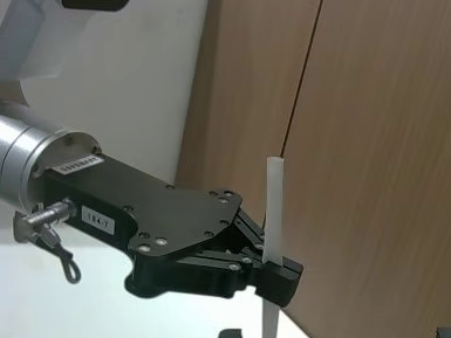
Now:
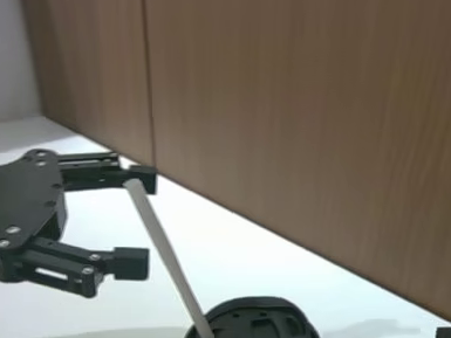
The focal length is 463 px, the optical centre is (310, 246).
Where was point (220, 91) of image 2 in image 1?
[312, 225]
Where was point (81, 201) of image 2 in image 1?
hidden
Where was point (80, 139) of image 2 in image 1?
hidden
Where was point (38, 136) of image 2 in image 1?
hidden
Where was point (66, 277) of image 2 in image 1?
moved
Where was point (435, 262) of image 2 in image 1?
out of view
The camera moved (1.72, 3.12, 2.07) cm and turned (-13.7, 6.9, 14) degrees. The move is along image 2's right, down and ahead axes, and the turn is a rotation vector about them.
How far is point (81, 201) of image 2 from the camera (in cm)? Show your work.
In image 1: hidden, so can't triangulate
Estimated depth ≈ 61.4 cm
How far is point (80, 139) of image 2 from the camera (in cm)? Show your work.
In image 1: hidden, so can't triangulate
Estimated depth ≈ 82.8 cm
